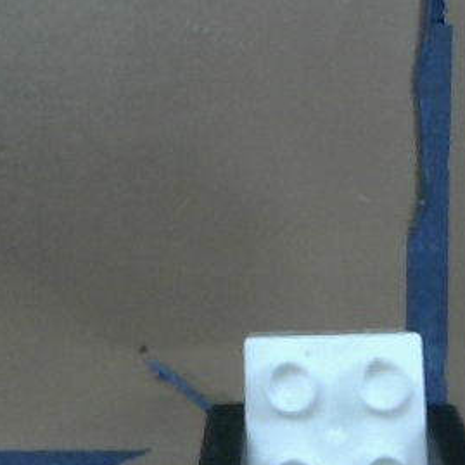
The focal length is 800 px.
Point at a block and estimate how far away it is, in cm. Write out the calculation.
Pixel: (336, 407)
Edges: (247, 431), (425, 426)
Apparent size = sqrt((425 - 247)^2 + (431 - 426)^2) = 178 px
Real size: about 3.1 cm
Depth = focal length * real size / apparent size = 800 * 3.1 / 178 = 13.9 cm
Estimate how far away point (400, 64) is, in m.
0.19
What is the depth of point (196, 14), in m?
0.19
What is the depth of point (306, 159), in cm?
18.8
